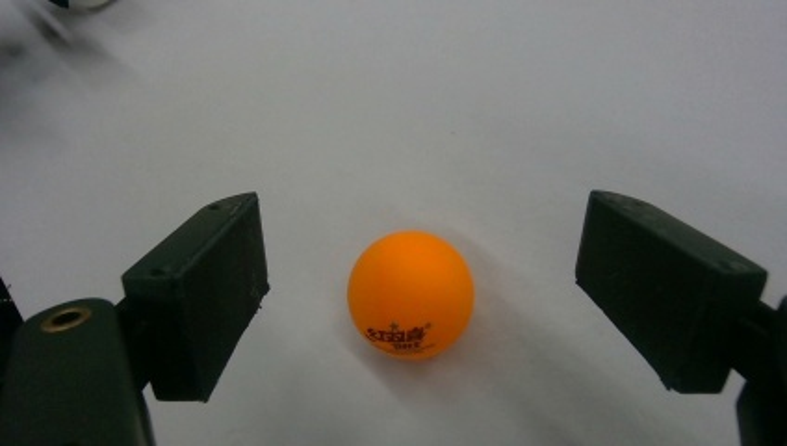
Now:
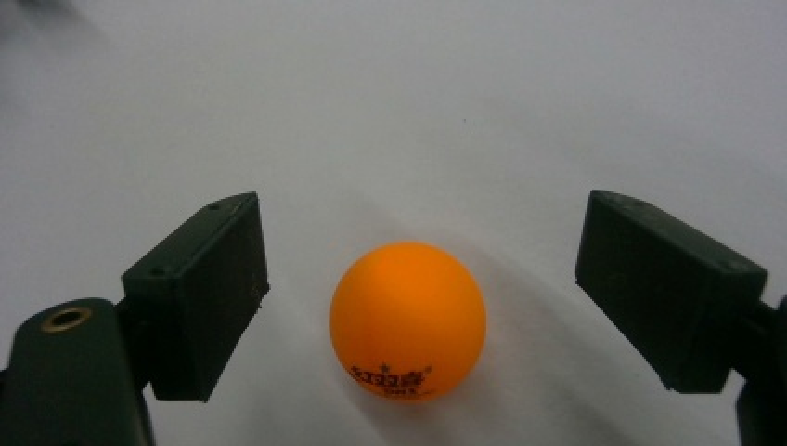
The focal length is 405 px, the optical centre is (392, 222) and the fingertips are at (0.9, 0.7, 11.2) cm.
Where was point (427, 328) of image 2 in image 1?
[427, 294]
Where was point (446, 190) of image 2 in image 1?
[442, 192]
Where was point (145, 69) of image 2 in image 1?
[171, 99]
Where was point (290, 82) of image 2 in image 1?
[298, 104]
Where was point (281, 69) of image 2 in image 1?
[289, 93]
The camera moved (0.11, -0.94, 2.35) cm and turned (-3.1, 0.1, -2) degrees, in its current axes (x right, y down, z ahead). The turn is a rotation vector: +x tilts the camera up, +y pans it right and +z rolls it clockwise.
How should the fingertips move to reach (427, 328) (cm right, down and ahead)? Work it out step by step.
Same point in image 1: (427, 294)
Lens distortion: small
Corrected for the turn = (427, 294) rotated by (3.1, -0.1, 2) degrees = (424, 273)
Shift in y = 273 - 328 = -55 px
Pixels from centre = 273 - 222 = 51 px
Depth = (focal length × move down - pixels from centre × move ahead) / shift = (405 × (-0.94) - 51 × 2.35) / (-55) = (-380.7 - 119.85) / (-55) = -500.55 / (-55) = 9.1 cm
Right of the camera = (x - centre x) × depth / focal length = (427 - 392) × 9.1 / 405 = 0.8 cm
Down from the camera = (y - centre y) × depth / focal length = (328 - 222) × 9.1 / 405 = 2.4 cm
From the fingertips = (right, down, depth) - fingertips = (0.8, 2.4, 9.1) - (0.9, 0.7, 11.2) = (-0.1, 1.7, -2.1) cm
Between the fingers? maybe
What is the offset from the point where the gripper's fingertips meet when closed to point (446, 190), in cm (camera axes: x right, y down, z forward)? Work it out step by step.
Same point in image 1: (442, 192)
Lens distortion: small
Corrected for the turn = (442, 192) rotated by (3.1, -0.1, 2) degrees = (443, 172)
Shift in y = 172 - 190 = -18 px
Pixels from centre = 172 - 222 = -50 px
Depth = (focal length × move down - pixels from centre × move ahead) / shift = (405 × (-0.94) - (-50) × 2.35) / (-18) = (-380.7 - (-117.5)) / (-18) = -263.2 / (-18) = 14.6 cm
Right of the camera = (x - centre x) × depth / focal length = (446 - 392) × 14.6 / 405 = 1.9 cm
Down from the camera = (y - centre y) × depth / focal length = (190 - 222) × 14.6 / 405 = -1.2 cm
From the fingertips = (right, down, depth) - fingertips = (1.9, -1.2, 14.6) - (0.9, 0.7, 11.2) = (1.0, -1.9, 3.4) cm
Between the fingers? no
